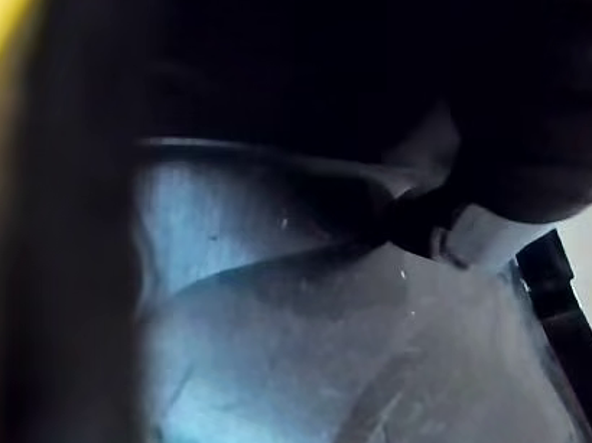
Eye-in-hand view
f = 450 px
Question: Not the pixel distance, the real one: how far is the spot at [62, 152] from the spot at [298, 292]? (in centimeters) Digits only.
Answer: 4.9

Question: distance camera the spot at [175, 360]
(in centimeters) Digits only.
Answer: 7.0

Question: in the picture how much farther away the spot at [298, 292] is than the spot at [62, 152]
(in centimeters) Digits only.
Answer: 2.0

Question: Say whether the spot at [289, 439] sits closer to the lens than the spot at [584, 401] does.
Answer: Yes

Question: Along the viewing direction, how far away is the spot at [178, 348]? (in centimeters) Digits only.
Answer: 7.2

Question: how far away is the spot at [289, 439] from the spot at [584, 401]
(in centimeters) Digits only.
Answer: 10.9

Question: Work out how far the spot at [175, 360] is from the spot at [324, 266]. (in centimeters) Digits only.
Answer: 3.8

